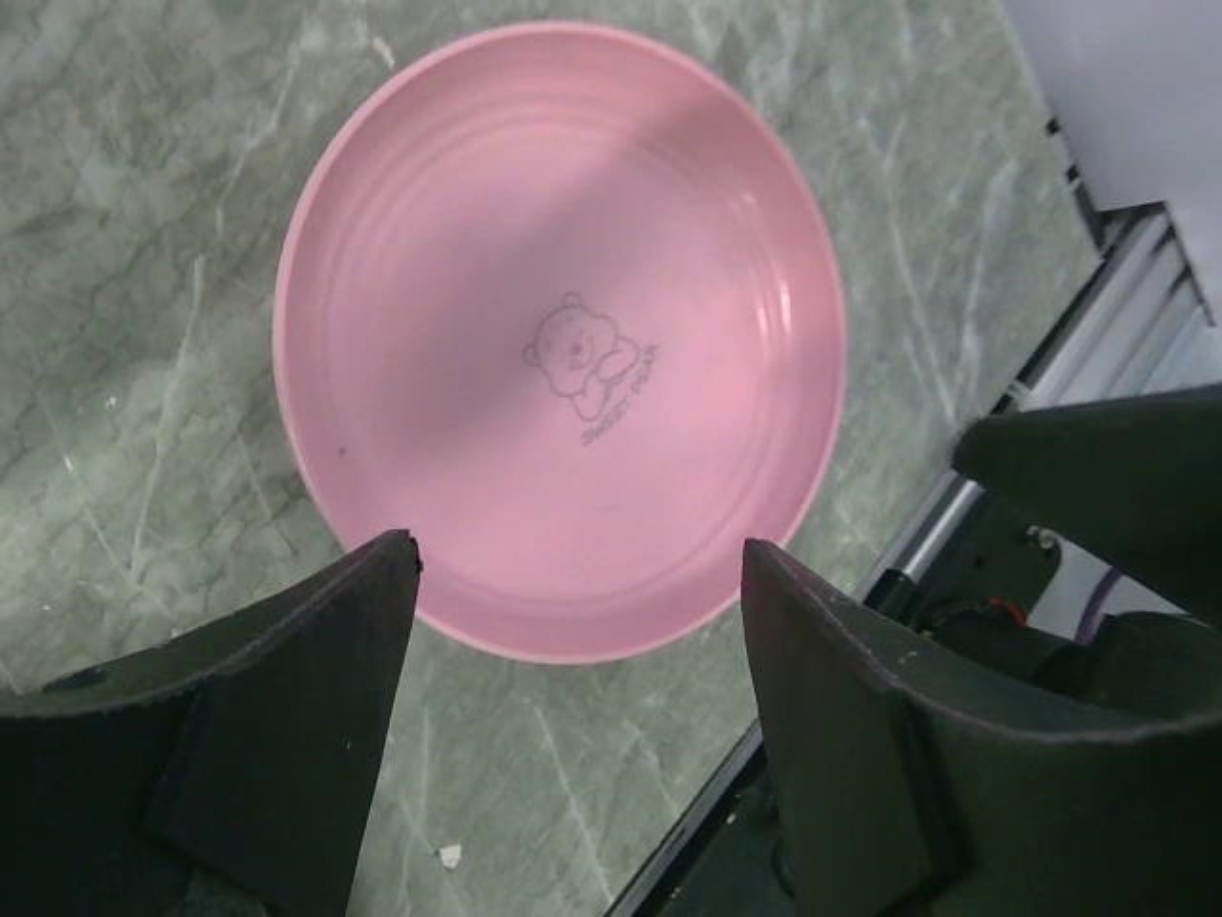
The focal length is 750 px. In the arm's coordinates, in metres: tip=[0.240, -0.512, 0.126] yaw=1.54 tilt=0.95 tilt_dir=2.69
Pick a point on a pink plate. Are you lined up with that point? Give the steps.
Pink plate: at (558, 335)
Where the gripper would land if lowered vertically: (429, 502)
Offset right in the image ~ 0.044 m
Offset up in the image ~ 0.057 m
Image right, in the arm's axes = (cos(yaw), sin(yaw)) = (cos(1.54), sin(1.54)) = (0.031, 1.000)
Image up, in the arm's axes = (-sin(yaw), cos(yaw)) = (-1.000, 0.031)
Move = offset right * image right + offset up * image up = 0.044 * (0.031, 1.000) + 0.057 * (-1.000, 0.031) = (-0.056, 0.046) m
New position = tip + move = (0.240, -0.512) + (-0.056, 0.046) = (0.184, -0.466) m
Distance to move = sqrt((-0.056)**2 + 0.046**2) = 0.072 m
Lined up (within 0.02 m)? 0.072 >= 0.02, so no
